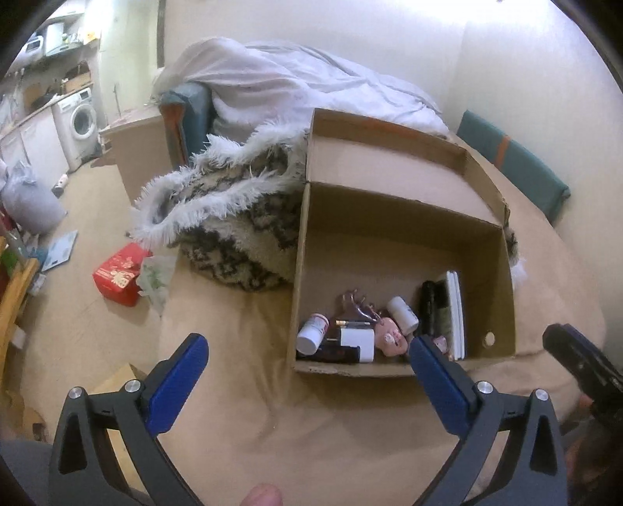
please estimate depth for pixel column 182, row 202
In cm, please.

~29.3 centimetres

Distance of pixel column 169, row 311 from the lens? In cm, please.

~28.9 centimetres

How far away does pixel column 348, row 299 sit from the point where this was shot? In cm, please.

~30.4 centimetres

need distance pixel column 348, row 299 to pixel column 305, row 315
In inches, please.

~2.3 inches

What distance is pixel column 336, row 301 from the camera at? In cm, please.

~30.7 centimetres

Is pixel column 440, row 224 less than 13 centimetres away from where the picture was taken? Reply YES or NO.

NO

